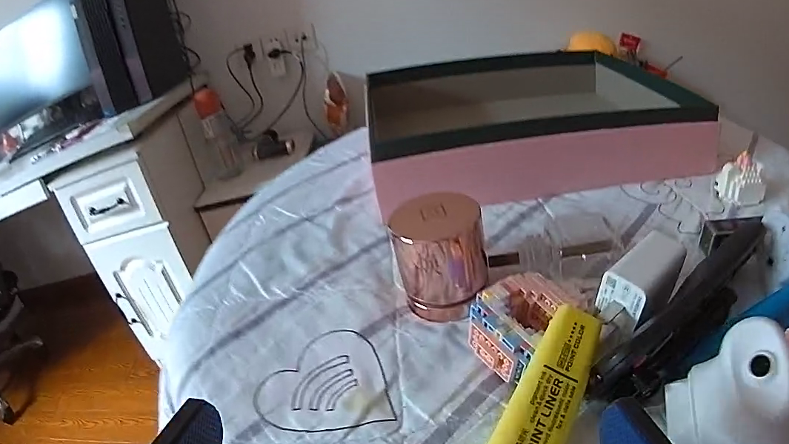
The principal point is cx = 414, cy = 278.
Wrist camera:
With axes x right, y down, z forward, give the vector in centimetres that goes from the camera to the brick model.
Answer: (4.2, 2.5, 18.7)
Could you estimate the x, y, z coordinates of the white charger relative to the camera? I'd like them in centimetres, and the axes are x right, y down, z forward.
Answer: (10.1, 0.4, 18.0)
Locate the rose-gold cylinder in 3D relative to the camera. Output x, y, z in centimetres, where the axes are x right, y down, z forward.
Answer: (1.3, -0.6, 21.4)
